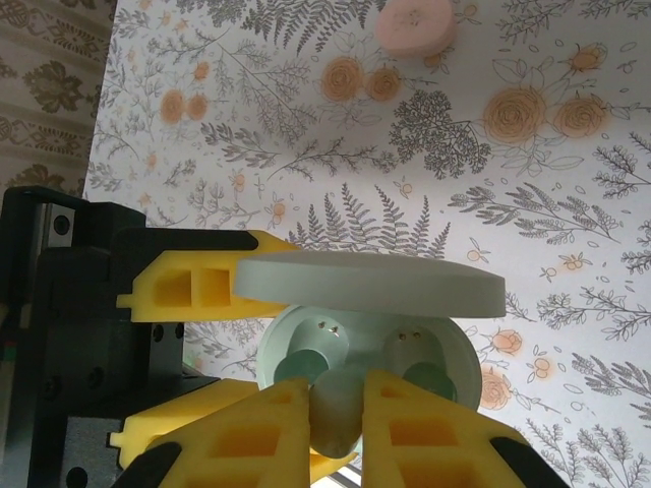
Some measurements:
Which sits further from the lens, point (416, 64) or point (218, 110)? Format: JSON

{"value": "point (218, 110)"}

Could you estimate how far point (214, 306) is from the camera, in metres? Roughly is fine. Format: JSON

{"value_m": 0.11}

Quick one: point (122, 211) nearer the lens than point (250, 16)? Format: JSON

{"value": true}

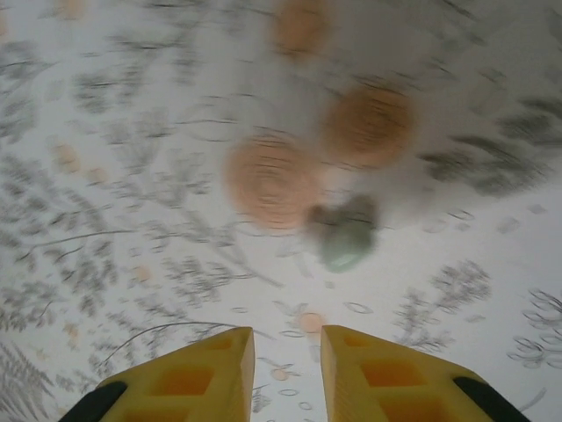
Which sits further from the lens, point (454, 156) or point (195, 310)? Format: JSON

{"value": "point (195, 310)"}

Could you estimate how far point (289, 188) is from the camera, in metres? Roughly is fine. Format: JSON

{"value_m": 0.13}

Quick one: point (390, 287) nearer the lens than point (79, 276)? Format: JSON

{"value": true}

